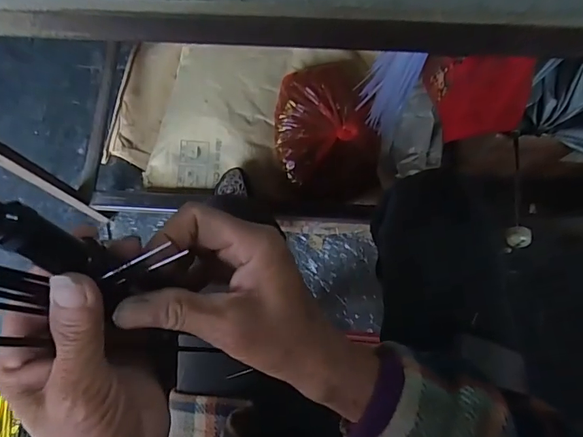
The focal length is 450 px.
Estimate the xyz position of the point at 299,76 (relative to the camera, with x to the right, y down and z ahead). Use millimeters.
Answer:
(17, -320, 1015)

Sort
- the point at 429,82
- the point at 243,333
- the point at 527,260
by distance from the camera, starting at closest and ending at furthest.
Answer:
the point at 243,333 < the point at 429,82 < the point at 527,260

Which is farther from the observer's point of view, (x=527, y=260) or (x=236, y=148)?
(x=527, y=260)

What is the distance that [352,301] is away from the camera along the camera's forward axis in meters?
1.048

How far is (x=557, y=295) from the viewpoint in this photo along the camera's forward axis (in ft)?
3.463

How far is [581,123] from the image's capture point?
3.014ft

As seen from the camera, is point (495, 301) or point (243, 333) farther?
point (495, 301)

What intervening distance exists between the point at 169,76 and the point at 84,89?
24.8 cm

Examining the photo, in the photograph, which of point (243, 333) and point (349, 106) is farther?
point (349, 106)

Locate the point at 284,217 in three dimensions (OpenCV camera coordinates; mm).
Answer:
(-16, -2, 1028)

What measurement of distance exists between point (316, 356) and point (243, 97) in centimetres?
89.7

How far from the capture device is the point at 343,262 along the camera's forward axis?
1.075 metres

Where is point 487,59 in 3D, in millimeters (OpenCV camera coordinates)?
(266, -216, 611)

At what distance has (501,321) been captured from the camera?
443 mm

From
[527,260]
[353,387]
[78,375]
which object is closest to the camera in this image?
[78,375]

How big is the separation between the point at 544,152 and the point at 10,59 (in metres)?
1.409

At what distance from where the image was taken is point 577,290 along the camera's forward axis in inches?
40.09

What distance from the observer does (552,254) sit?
3.525ft

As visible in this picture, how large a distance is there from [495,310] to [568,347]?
2.430 ft

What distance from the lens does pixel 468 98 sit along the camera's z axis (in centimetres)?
69.2

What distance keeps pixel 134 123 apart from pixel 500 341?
1021 millimetres

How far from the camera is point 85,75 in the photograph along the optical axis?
120.8cm

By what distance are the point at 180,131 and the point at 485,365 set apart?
830 mm
